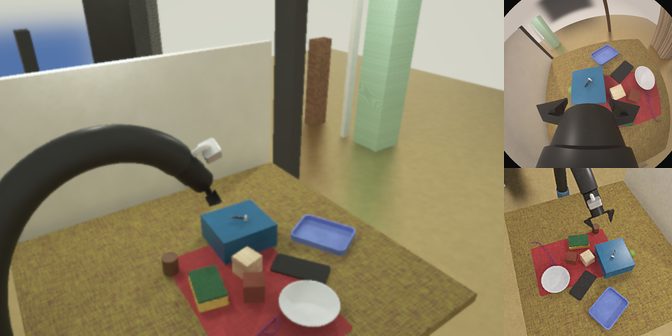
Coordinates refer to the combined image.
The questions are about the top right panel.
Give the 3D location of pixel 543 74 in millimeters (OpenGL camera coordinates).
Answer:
(-377, 78, -478)

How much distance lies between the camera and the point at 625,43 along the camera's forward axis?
0.406 meters

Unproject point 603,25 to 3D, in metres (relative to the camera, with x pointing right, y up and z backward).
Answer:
(0.592, 2.194, -1.778)

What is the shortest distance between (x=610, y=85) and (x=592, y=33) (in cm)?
208.5

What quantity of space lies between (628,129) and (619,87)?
0.225m

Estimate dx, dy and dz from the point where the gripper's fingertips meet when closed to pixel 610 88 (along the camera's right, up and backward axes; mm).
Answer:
(98, 11, -159)

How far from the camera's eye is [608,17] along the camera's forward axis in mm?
1068

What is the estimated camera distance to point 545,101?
1.400ft

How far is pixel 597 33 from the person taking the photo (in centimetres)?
164.0

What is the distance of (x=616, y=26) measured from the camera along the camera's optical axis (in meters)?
1.594

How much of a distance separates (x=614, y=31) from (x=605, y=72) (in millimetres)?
2064

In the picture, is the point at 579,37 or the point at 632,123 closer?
the point at 632,123

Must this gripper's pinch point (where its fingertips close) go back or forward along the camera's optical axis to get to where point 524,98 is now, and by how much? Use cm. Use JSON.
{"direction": "forward", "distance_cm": 14.9}

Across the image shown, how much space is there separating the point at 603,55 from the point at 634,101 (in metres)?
0.342

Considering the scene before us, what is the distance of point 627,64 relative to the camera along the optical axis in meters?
0.341

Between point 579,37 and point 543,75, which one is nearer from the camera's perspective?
point 543,75

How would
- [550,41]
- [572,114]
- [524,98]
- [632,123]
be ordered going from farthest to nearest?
[550,41] > [524,98] > [632,123] > [572,114]

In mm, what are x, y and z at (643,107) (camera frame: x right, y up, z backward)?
(287, -122, -247)

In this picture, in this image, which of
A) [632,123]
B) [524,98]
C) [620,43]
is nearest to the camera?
[632,123]

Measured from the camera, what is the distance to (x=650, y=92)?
0.255m

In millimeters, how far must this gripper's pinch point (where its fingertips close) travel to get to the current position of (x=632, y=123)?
264

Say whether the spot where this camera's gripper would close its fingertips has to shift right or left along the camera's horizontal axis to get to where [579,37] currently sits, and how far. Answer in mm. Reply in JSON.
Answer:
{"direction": "left", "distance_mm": 268}

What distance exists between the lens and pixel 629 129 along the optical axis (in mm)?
233

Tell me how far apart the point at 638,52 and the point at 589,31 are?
213.3 centimetres

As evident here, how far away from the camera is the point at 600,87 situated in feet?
0.901

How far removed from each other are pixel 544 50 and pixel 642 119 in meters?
1.462
